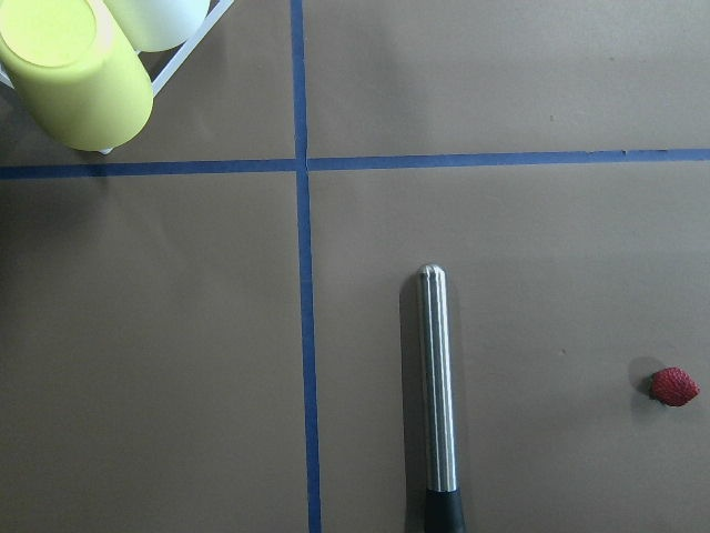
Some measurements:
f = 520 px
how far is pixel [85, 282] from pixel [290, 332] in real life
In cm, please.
16.2cm
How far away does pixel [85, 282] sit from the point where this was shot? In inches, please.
15.7in
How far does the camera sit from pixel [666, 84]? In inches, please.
16.8in
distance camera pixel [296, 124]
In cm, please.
41.1cm
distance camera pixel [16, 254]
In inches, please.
15.6in
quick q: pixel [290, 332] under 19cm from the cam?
no
